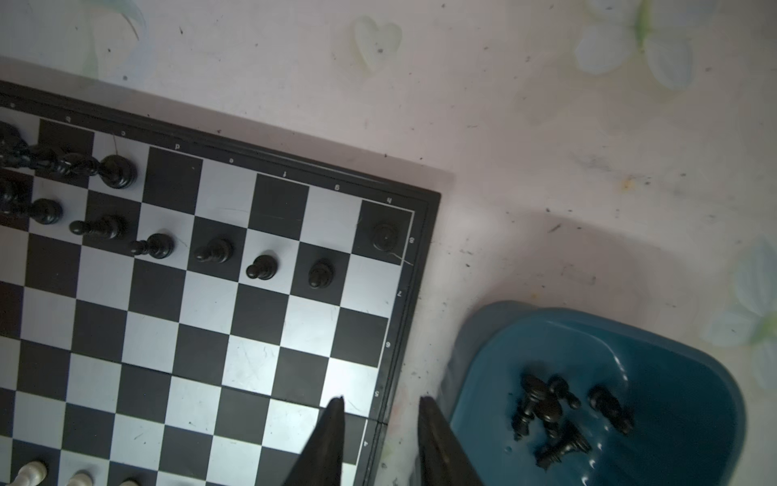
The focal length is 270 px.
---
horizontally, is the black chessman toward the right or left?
left
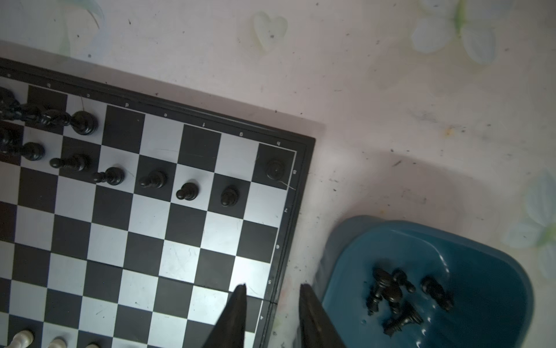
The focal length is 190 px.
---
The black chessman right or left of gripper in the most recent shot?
left
